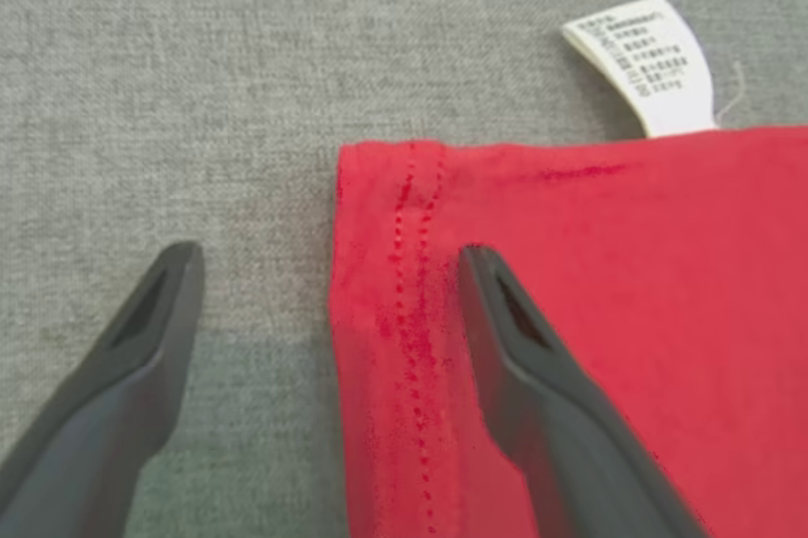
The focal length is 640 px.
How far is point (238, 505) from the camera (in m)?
0.10
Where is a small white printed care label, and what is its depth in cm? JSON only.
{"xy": [647, 60], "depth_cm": 12.7}
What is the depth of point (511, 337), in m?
0.08
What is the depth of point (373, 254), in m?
0.11
